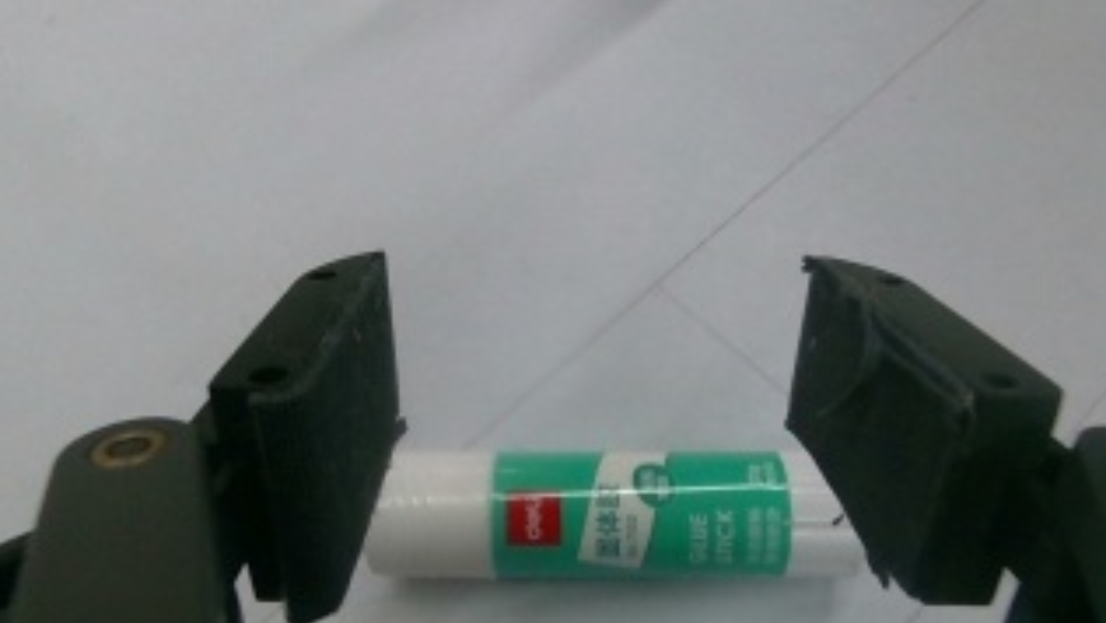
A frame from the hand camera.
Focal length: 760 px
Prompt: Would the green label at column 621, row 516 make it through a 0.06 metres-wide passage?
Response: Yes

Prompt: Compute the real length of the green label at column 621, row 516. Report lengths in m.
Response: 0.056

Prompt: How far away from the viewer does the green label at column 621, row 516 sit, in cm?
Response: 14.4

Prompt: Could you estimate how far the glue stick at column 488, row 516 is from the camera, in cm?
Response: 14.6

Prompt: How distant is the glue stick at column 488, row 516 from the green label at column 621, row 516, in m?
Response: 0.025

